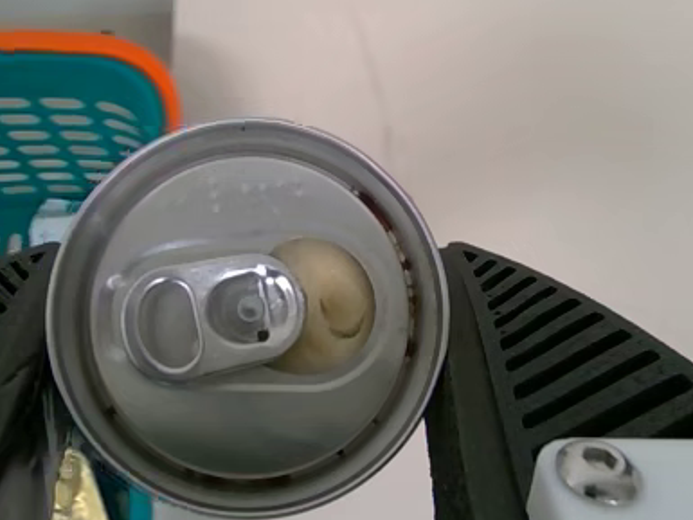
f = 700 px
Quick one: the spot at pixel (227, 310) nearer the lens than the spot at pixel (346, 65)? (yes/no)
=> yes
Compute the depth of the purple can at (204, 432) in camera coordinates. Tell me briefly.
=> From the lens, the purple can at (204, 432) is about 10 centimetres away.
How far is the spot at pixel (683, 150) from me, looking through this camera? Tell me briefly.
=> The depth of the spot at pixel (683, 150) is 41 centimetres.
